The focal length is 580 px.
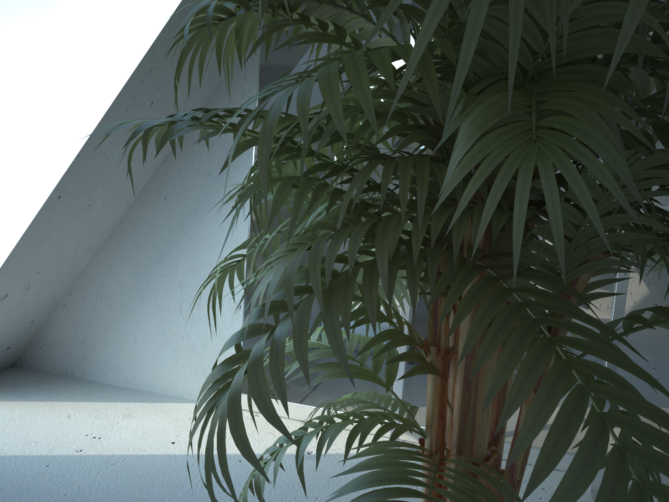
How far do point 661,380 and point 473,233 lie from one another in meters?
2.14

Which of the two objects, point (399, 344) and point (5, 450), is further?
point (5, 450)

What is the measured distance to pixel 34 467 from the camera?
160 centimetres

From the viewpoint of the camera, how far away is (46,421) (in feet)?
6.22

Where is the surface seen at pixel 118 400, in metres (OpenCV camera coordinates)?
(-0.79, 0.55, 2.12)

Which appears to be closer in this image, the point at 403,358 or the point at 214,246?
the point at 403,358

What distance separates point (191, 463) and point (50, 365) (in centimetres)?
100

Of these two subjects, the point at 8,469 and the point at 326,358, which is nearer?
the point at 8,469

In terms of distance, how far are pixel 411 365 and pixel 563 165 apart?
1593 mm

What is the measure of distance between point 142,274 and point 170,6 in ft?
3.31

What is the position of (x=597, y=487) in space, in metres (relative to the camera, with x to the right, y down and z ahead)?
(0.76, 0.69, 1.69)

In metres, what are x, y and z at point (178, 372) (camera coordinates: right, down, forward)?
(-0.59, 0.46, 2.19)

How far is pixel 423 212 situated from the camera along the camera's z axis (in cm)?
55

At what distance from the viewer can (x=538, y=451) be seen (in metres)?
1.84

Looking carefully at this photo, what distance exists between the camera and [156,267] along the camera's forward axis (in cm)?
218

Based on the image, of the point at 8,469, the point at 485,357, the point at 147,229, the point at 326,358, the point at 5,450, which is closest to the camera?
the point at 485,357

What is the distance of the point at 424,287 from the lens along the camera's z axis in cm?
70

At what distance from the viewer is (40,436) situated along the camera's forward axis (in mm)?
1787

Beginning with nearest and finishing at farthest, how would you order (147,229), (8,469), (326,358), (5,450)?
(8,469) < (5,450) < (326,358) < (147,229)

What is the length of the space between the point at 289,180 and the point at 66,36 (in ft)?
4.77

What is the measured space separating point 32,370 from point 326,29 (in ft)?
7.21

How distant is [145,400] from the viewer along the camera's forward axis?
214 centimetres

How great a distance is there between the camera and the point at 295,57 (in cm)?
197
